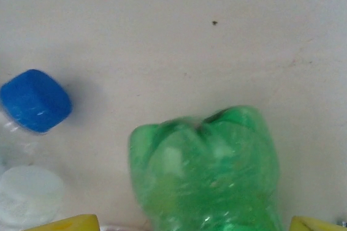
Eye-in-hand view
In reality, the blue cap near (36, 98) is 30 millimetres wide.
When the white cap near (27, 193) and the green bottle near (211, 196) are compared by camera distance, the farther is the white cap.
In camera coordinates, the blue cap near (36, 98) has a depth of 117 millimetres.
